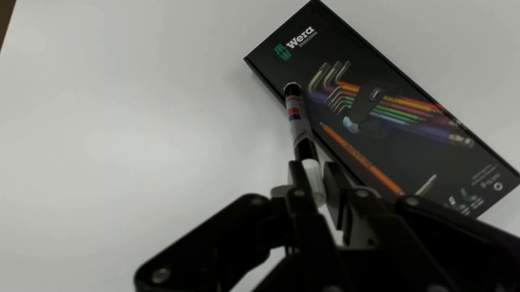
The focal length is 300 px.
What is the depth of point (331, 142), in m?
0.27
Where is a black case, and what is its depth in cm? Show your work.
Location: (377, 110)
Edge pixels: (272, 32), (481, 214)
Size in the image = √((481 - 272)² + (214 - 32)²) = 277 px
Physical size ≈ 24.2 cm
Depth = focal length · physical size / size in the image = 300 · 24.2 / 277 = 26.2 cm
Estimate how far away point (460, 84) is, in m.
0.29
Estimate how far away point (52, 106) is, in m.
0.41
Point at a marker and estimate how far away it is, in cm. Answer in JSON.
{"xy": [299, 117], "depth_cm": 22.9}
